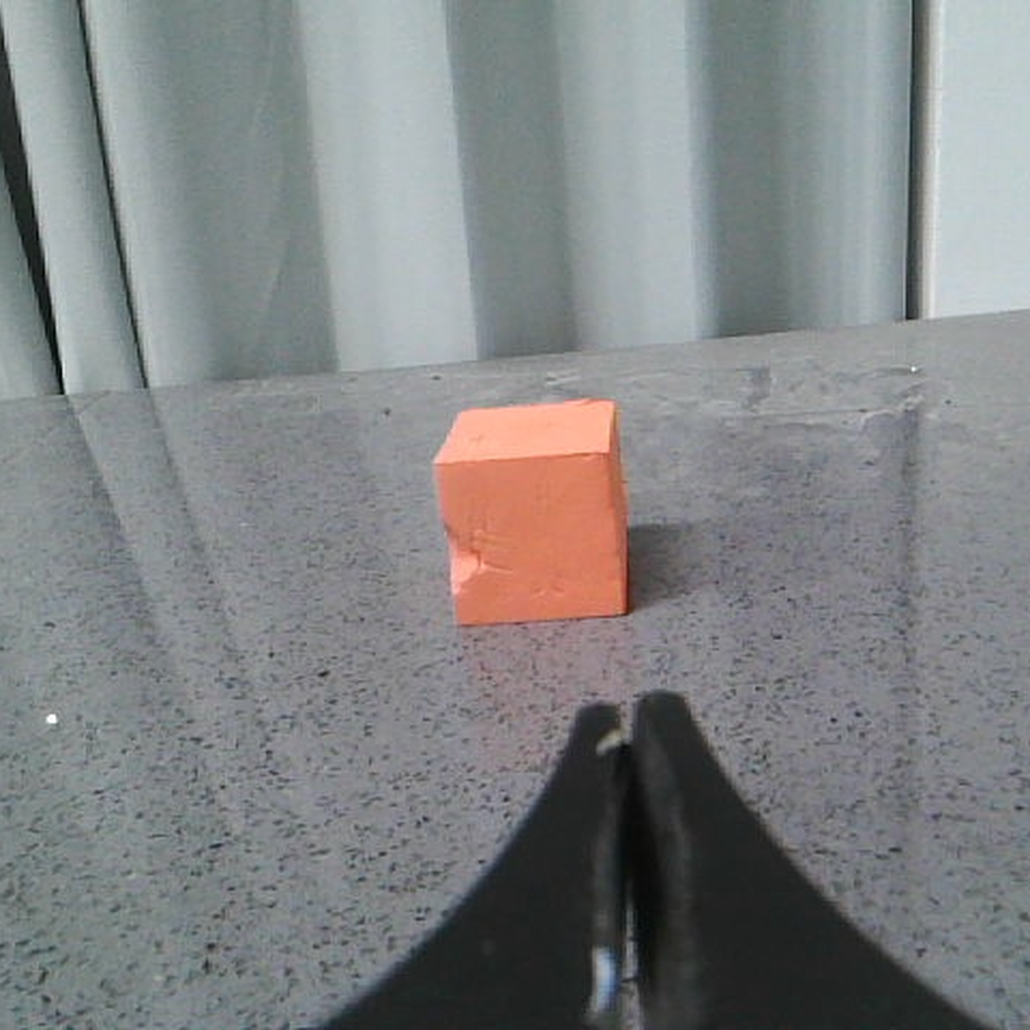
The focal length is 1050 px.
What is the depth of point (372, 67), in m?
0.664
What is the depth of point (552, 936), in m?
0.070
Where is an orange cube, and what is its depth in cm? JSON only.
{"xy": [531, 477], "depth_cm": 34.9}
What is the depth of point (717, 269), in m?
0.724
